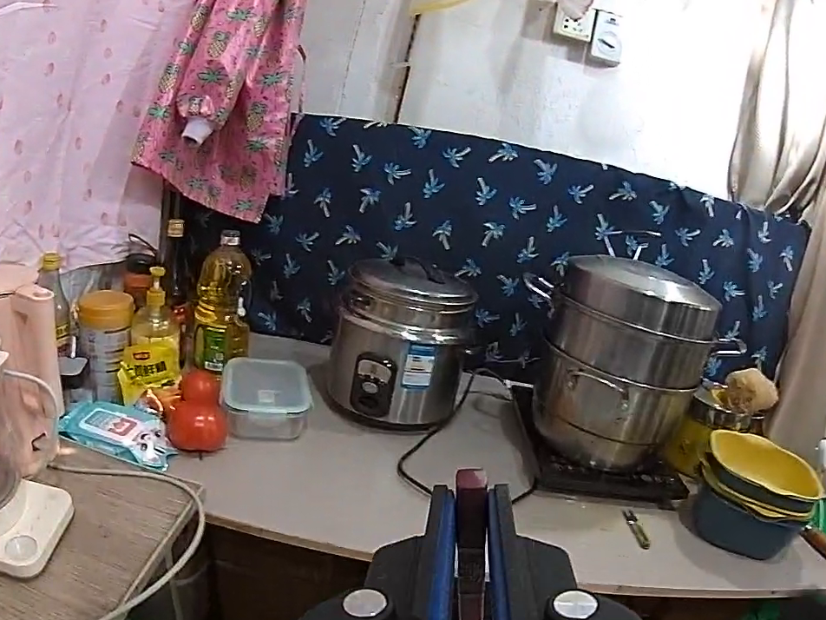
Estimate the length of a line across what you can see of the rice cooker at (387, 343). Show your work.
Real span ≈ 22.5 cm
Opposite edges: (335, 330), (463, 362)
Apparent span = sqrt((463 - 335)^2 + (362 - 330)^2) = 132 px
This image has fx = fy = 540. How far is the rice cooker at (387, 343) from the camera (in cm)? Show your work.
Distance from the camera = focal length * real span / apparent span = 540 * 22.5 / 132 = 92.0 cm
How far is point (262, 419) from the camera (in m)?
0.767
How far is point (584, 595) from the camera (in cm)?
7.9
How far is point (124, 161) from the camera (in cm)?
78.8
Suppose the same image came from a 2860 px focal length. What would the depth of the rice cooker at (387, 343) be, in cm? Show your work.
Distance from the camera = focal length * real span / apparent span = 2860 * 22.5 / 132 = 487.5 cm
